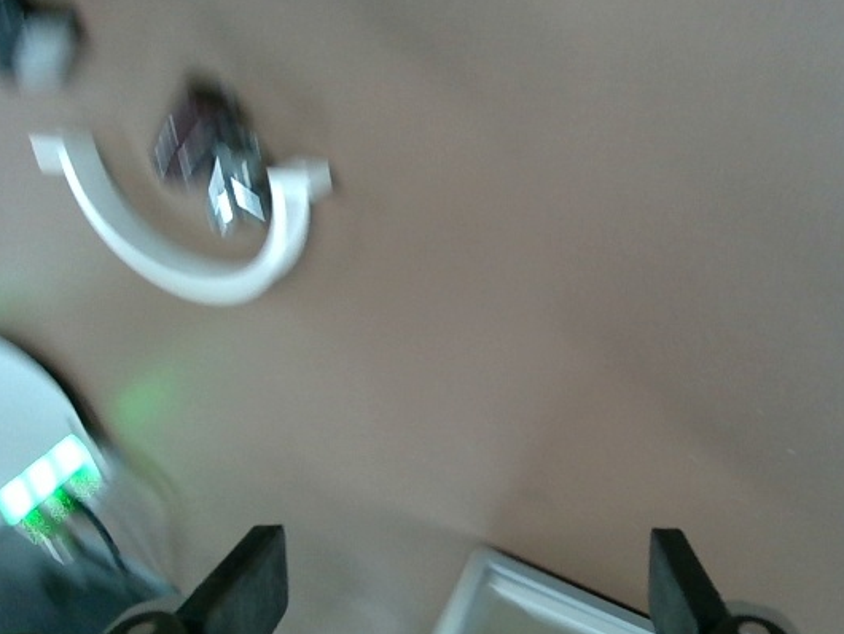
<question>How far in front of the end effector tip, along its axis, is the small dark clip near column 214, row 177? Answer in a sentence.</question>
<answer>Counting only the direction the gripper points, the small dark clip near column 214, row 177 is ahead of the jaw tips by 8.1 inches.</answer>
<question>What is the two-direction offset between the gripper axis and the small dark clip near column 214, row 177? Answer in a sentence.</question>
<answer>The lateral and vertical move bringing the gripper in line with the small dark clip near column 214, row 177 is 6.3 inches to the left and 5.2 inches up.</answer>
